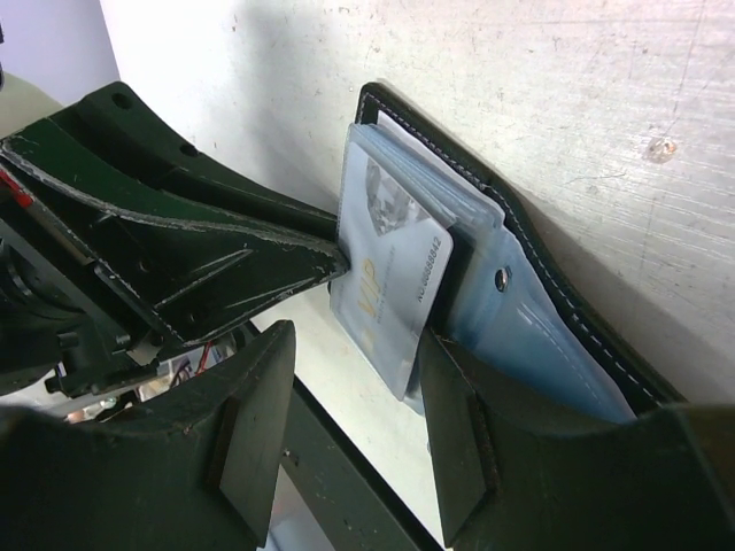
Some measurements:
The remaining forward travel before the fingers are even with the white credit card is 15 millimeters.
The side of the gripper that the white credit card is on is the right.
